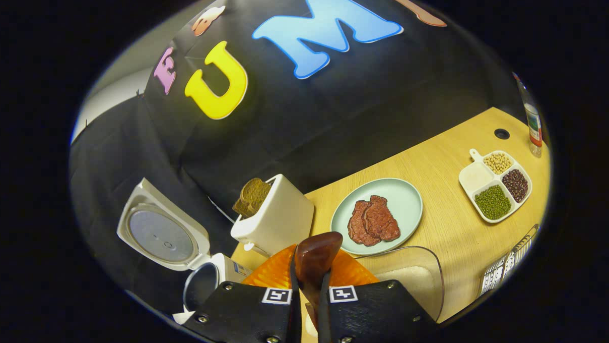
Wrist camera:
Taking depth into account, what's the distance between pixel (345, 185) and pixel (283, 73)? -> around 15.6 inches
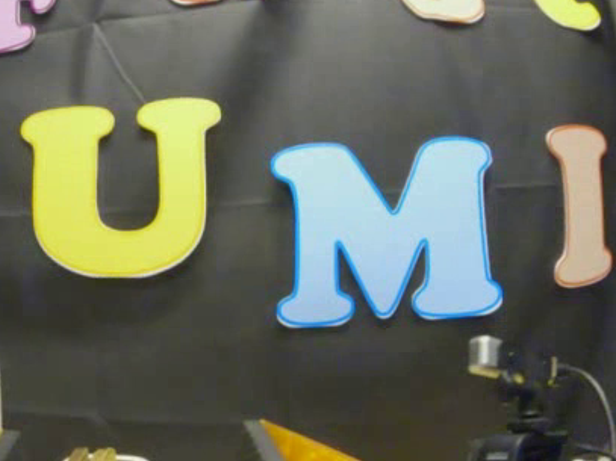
Taking depth into account, what's the distance between pixel (333, 136) and pixel (376, 340)? -> around 14.8 inches
